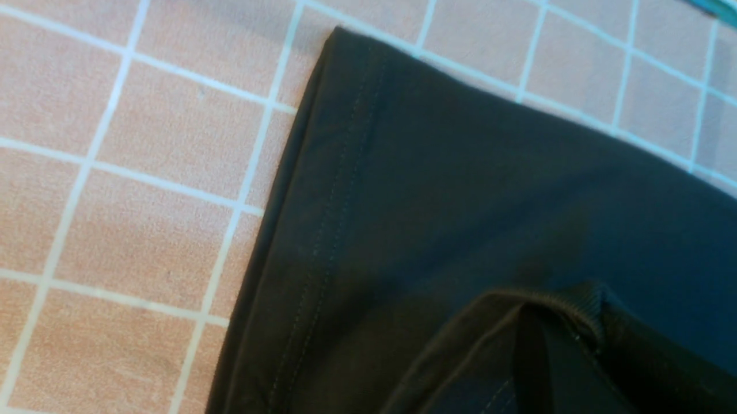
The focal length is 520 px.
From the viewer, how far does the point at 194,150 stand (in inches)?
7.16

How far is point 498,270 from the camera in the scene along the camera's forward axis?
0.221 meters

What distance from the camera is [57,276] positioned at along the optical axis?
167 millimetres

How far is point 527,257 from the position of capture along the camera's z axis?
0.740 ft

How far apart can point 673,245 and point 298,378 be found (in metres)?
0.185

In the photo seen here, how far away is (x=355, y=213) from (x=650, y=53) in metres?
0.167

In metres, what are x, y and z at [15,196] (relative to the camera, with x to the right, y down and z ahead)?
(-0.112, -0.006, 0.165)

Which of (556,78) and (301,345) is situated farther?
(556,78)

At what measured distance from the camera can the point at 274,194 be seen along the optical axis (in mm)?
193

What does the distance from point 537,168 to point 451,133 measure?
43 millimetres

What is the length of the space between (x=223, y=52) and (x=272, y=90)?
2.1 cm

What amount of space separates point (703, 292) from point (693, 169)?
6.0 centimetres

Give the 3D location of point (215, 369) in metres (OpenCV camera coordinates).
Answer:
(-0.053, 0.054, 0.180)

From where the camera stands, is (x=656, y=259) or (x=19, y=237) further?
(x=656, y=259)

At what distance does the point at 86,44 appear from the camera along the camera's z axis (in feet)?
0.573

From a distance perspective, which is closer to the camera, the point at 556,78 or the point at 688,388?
the point at 688,388

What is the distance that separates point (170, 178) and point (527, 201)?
0.146 m

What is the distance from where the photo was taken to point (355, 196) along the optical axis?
0.203 m

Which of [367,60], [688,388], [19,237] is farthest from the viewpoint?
[367,60]

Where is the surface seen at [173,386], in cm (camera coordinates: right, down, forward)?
(-6.6, 5.8, 17.5)

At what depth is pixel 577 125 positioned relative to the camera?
0.237 meters

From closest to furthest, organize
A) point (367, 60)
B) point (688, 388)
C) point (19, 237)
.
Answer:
point (688, 388) → point (19, 237) → point (367, 60)

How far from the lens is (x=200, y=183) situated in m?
0.182
